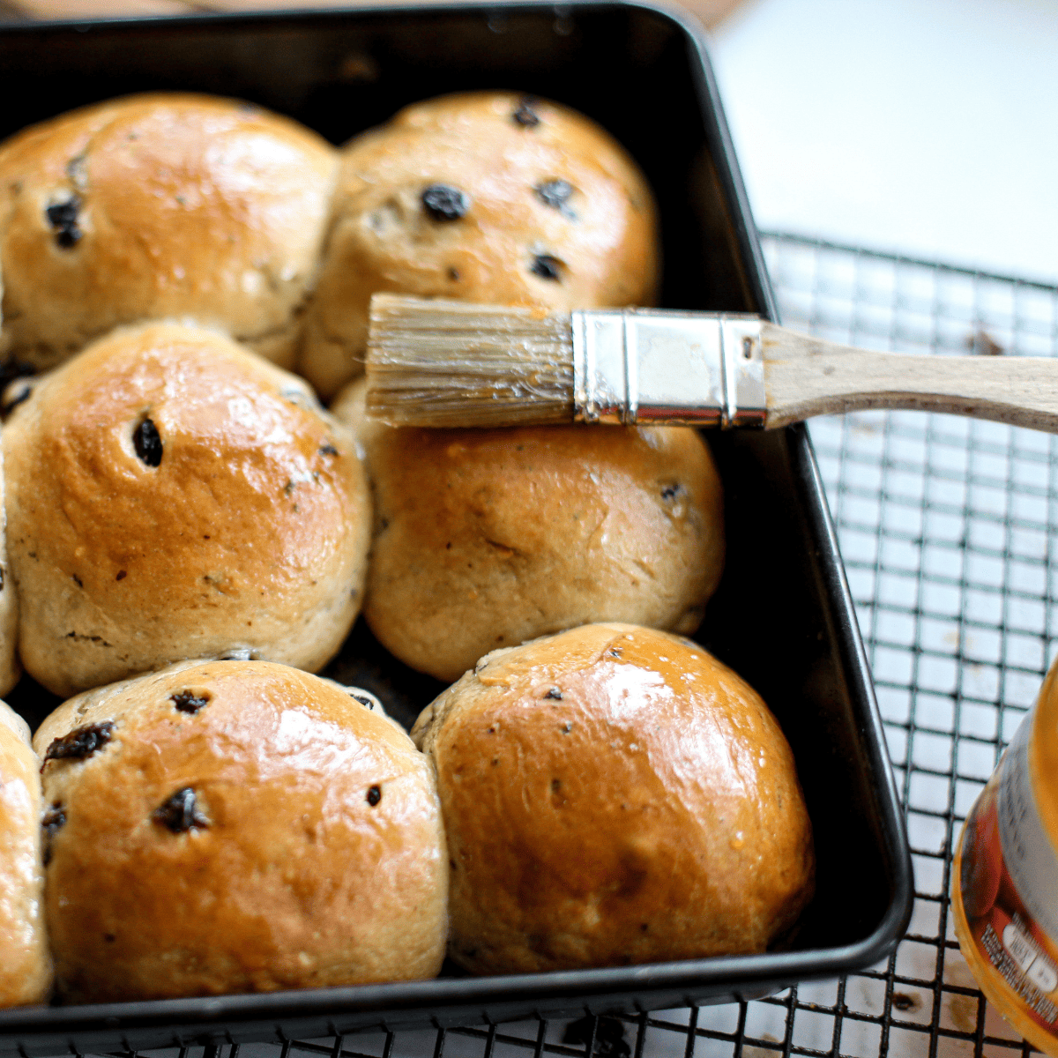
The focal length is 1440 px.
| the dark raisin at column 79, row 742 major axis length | 15 millimeters |
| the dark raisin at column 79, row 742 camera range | 268 millimeters |
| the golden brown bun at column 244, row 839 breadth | 69 millimeters |
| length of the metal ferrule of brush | 38 millimeters |
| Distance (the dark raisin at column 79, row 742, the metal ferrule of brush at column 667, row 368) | 135 millimeters |
